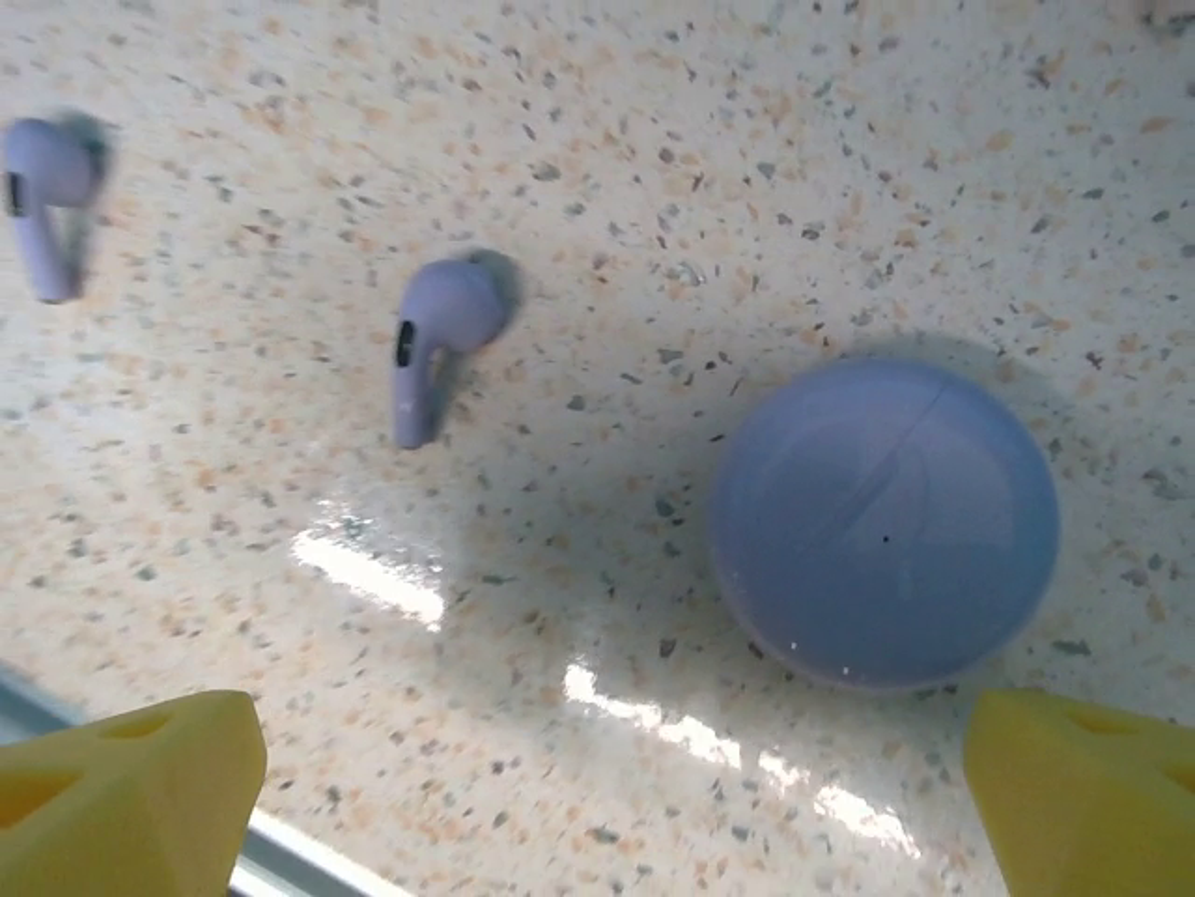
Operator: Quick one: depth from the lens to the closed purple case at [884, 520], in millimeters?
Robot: About 103 millimeters
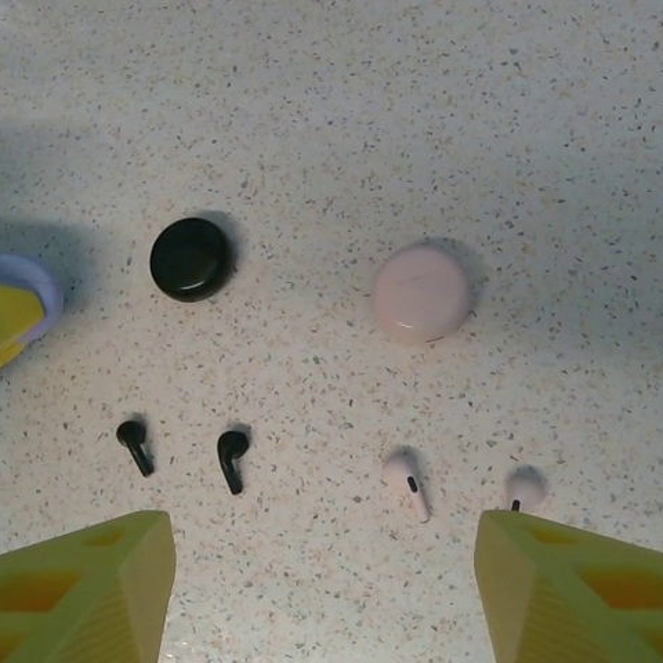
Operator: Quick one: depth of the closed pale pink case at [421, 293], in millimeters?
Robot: About 265 millimeters
